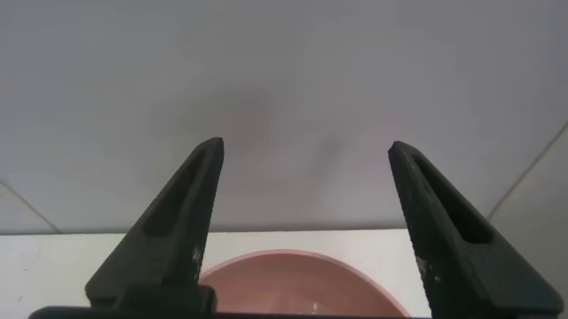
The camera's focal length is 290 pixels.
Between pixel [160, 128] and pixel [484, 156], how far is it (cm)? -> Around 21.9 cm, point to point.
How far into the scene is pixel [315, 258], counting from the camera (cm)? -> 16.7 cm, roughly.
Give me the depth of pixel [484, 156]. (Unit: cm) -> About 20.0 cm.
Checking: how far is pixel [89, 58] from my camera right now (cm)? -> About 14.7 cm.
